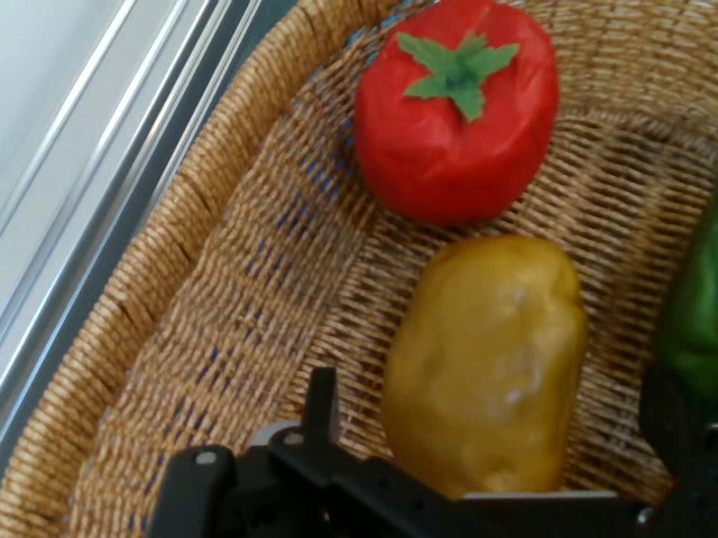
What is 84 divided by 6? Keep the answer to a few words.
It is 14
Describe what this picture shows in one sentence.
A black gripper reaches into a woven basket holding a red tomato-like item with a green leafy top, a yellow-brown potato-like item and a shiny green item partly out of view.
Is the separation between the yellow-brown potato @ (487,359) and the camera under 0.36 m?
Yep.
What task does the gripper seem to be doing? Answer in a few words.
Picking up the yellow-brown item
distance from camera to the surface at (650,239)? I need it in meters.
0.258 m.
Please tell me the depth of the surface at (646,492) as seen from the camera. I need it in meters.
0.227 m.
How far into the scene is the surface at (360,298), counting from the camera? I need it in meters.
0.264 m.
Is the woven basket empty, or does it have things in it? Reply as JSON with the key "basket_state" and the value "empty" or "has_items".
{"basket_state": "has_items"}
